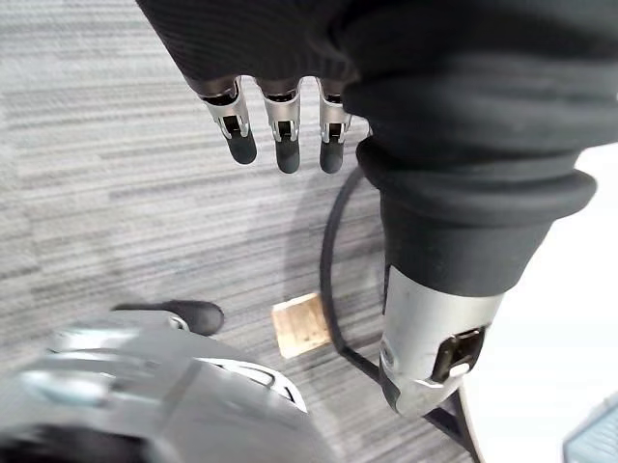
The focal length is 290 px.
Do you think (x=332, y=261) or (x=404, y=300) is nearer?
(x=404, y=300)

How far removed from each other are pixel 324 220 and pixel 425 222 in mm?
566

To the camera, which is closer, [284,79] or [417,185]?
[417,185]

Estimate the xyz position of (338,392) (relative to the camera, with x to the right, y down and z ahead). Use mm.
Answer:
(45, 325, 628)

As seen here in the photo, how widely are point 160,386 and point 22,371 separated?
95mm

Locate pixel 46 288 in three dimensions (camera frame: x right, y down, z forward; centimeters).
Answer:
(-44.0, 7.8, 47.3)

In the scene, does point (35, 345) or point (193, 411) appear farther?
point (35, 345)

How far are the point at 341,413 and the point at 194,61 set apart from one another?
694 millimetres

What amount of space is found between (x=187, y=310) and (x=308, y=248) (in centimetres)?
25.9

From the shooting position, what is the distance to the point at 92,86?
50.2 cm

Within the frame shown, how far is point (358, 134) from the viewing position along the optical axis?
2.166ft

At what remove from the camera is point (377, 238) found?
2.182 feet

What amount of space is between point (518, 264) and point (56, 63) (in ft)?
2.329

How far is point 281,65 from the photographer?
0.267 feet

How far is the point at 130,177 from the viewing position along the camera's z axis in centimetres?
51.6

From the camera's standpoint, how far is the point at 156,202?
528mm

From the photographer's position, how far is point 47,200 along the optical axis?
0.477 m

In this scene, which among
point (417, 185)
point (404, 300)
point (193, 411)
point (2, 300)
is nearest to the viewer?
point (417, 185)

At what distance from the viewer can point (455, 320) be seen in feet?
0.257

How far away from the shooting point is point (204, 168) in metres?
0.556

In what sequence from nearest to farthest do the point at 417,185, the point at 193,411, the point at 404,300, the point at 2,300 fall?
1. the point at 417,185
2. the point at 404,300
3. the point at 193,411
4. the point at 2,300

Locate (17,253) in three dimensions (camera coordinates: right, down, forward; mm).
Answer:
(-478, 20, 462)

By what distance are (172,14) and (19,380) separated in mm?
229
